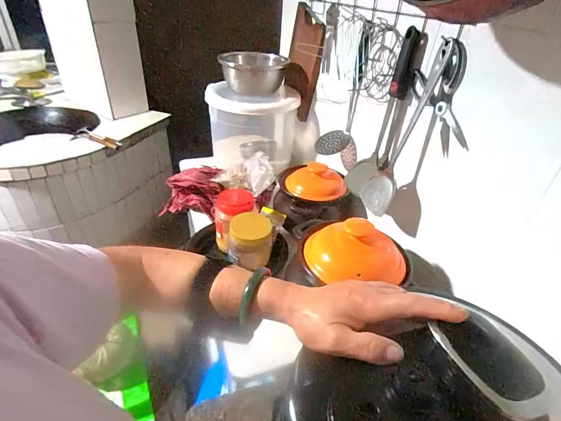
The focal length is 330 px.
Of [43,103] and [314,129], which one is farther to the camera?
[43,103]

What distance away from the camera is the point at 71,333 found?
26.8 centimetres

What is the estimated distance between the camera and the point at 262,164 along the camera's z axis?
40.51 inches

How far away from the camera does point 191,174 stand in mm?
1012

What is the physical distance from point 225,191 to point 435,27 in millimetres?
573

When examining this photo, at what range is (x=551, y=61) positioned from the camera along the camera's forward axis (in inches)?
20.72

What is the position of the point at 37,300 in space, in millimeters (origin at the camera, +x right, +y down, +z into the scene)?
(-176, 65, 236)

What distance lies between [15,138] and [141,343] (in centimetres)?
173.0

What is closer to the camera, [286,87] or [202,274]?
[202,274]

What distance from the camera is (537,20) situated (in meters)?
0.469

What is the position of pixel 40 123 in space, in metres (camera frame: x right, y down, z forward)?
(-1.319, -0.476, 1.789)

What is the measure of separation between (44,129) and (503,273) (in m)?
2.159

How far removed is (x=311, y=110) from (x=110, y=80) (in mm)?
1368

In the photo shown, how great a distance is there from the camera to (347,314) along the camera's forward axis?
0.283 m

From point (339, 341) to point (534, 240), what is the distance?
0.454 m

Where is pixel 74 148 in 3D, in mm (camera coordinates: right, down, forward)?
(-1154, -349, 1823)

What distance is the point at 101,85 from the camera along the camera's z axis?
7.146 ft

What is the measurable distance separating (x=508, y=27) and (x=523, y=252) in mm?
363

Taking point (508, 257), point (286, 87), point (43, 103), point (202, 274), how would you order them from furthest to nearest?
point (43, 103), point (286, 87), point (508, 257), point (202, 274)

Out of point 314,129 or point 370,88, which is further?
point 314,129

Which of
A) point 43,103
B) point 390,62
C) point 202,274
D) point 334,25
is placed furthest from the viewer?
point 43,103

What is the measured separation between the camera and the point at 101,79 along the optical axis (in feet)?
6.988

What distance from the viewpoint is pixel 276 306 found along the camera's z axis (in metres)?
0.315
